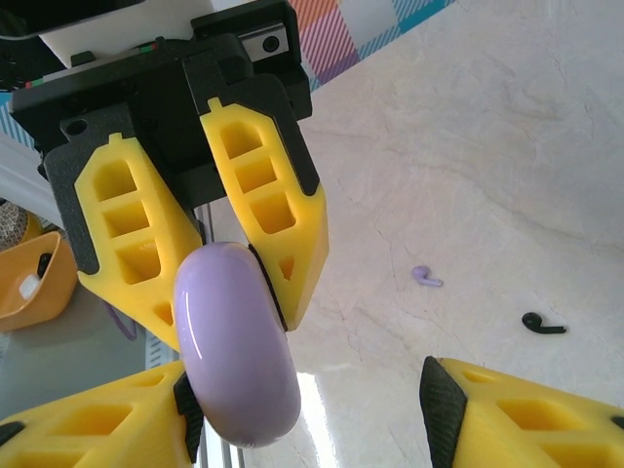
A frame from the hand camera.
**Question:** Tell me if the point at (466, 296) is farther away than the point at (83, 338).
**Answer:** no

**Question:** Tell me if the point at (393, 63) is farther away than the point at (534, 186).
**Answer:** yes

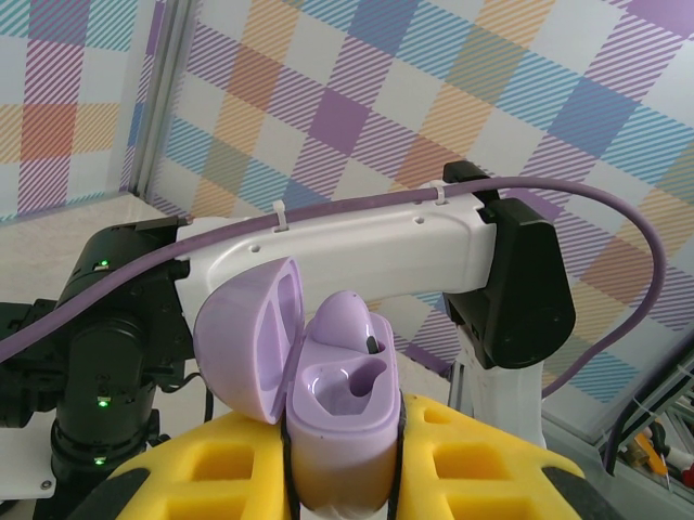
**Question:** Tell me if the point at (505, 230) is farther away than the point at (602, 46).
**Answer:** no

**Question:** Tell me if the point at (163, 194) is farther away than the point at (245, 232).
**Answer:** yes

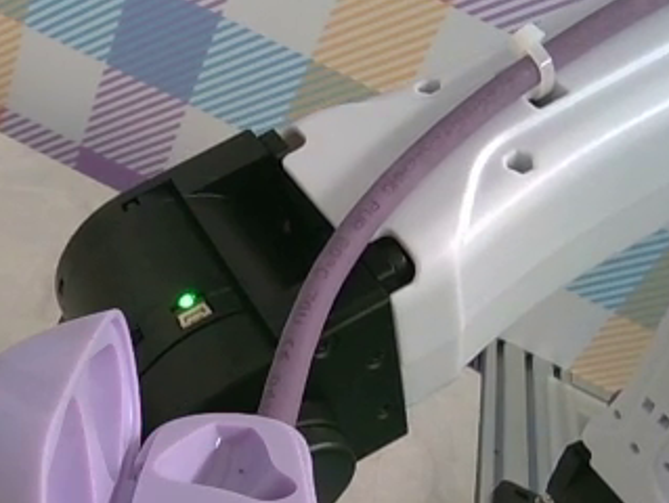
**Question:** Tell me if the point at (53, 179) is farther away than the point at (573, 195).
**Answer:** yes

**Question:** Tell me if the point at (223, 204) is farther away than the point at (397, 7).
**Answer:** no

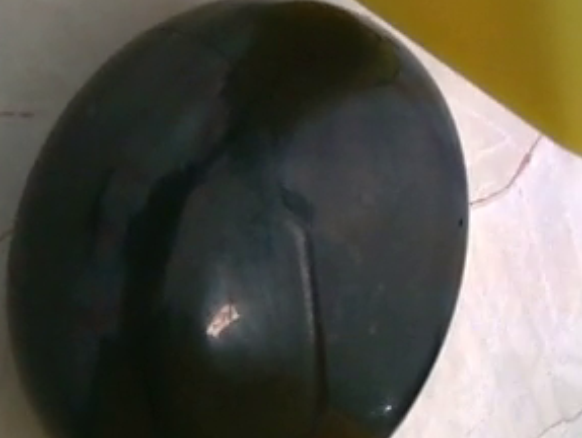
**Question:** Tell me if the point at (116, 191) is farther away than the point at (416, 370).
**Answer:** no

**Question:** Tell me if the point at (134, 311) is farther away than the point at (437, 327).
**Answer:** no

